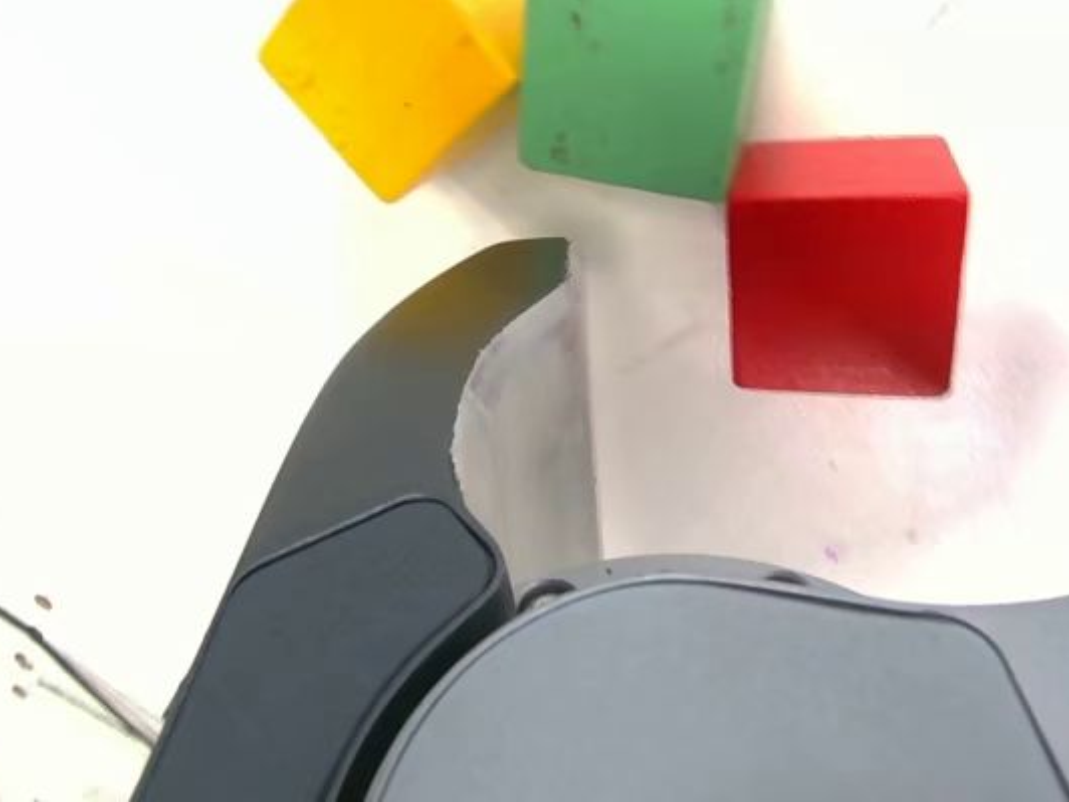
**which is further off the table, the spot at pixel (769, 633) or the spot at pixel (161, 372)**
the spot at pixel (769, 633)

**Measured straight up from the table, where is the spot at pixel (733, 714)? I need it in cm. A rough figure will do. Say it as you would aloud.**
fourteen centimetres

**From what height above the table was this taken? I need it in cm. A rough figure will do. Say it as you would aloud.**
eighteen centimetres

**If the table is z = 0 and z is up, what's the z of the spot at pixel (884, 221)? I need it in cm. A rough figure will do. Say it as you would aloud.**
four centimetres

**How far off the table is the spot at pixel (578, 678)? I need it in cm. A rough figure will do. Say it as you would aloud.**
fourteen centimetres

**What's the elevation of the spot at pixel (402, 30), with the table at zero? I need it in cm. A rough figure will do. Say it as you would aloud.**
four centimetres

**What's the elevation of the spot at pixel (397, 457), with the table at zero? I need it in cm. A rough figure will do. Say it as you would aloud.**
twelve centimetres

